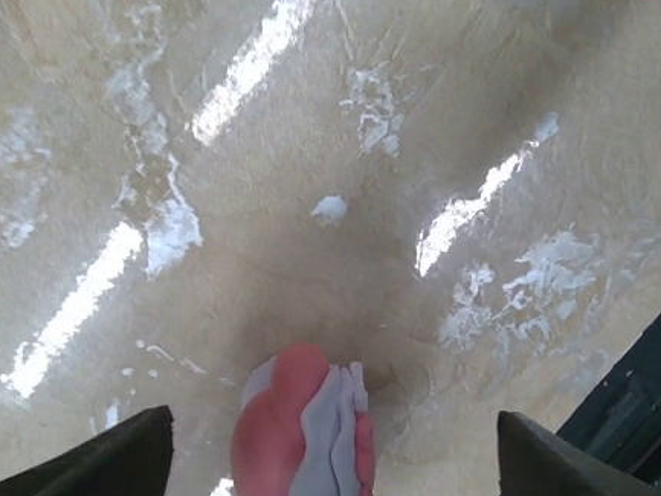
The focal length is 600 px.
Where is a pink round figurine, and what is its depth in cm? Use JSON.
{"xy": [303, 457], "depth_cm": 13.6}
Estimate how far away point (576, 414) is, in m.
0.21
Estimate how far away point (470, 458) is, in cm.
20.4
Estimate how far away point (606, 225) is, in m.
0.19
